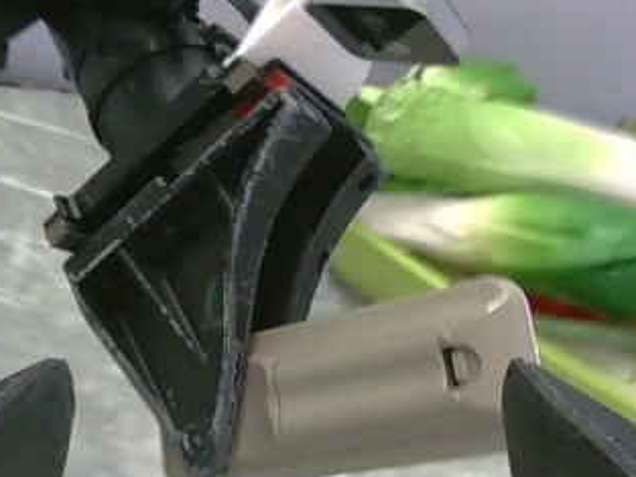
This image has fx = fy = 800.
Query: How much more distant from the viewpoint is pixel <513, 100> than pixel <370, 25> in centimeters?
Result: 46.3 cm
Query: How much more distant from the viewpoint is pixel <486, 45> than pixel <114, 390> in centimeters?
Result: 30.2 cm
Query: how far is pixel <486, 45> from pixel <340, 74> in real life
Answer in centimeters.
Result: 60.2 cm
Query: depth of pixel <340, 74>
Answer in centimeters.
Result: 27.7 cm
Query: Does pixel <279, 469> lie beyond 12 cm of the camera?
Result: Yes
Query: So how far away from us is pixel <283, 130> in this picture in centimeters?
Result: 24.3 cm
